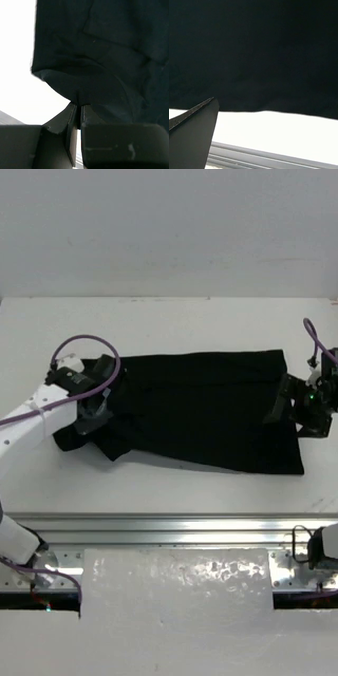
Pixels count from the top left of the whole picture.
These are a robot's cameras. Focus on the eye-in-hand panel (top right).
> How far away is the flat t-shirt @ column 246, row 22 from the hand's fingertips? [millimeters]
Close to 118 mm.
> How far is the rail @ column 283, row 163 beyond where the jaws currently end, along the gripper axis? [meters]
0.035 m ahead.
